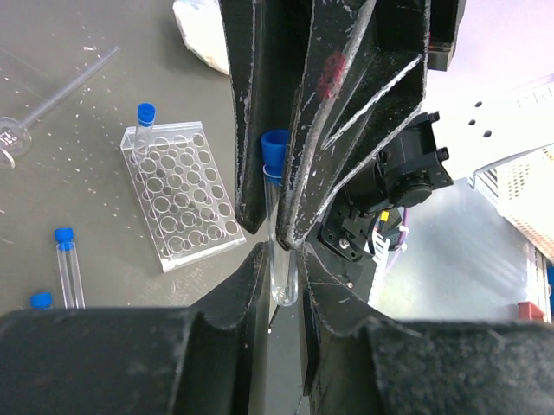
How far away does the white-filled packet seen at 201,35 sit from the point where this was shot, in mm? 385 mm.
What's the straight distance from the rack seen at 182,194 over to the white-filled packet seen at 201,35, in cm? 19.0 cm or so.
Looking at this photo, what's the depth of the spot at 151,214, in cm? Looks like 32.1 cm.
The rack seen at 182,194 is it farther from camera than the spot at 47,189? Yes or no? Yes.
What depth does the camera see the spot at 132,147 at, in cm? Somewhere near 33.0 cm.
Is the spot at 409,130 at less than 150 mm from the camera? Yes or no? No.
